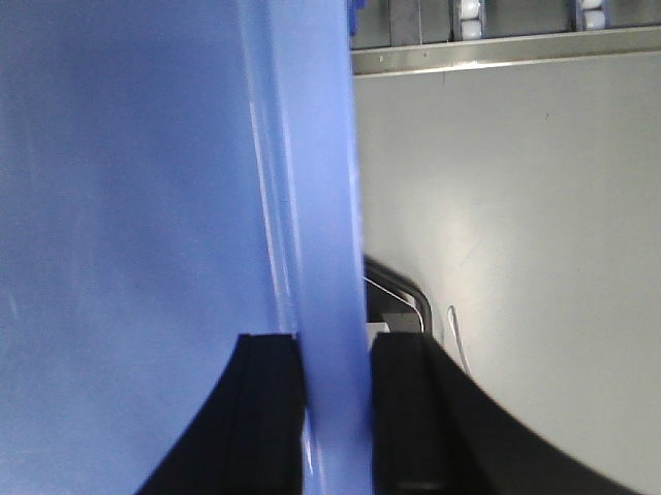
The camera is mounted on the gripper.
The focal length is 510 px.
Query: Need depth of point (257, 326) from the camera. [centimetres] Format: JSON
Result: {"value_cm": 19.0}
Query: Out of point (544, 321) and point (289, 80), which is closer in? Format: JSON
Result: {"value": "point (289, 80)"}
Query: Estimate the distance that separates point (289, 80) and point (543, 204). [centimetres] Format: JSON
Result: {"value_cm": 96.2}
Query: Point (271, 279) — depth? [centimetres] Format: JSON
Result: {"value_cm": 19.3}
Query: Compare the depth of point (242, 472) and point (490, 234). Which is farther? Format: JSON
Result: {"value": "point (490, 234)"}
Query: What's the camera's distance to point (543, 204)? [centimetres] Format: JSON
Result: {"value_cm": 96.7}
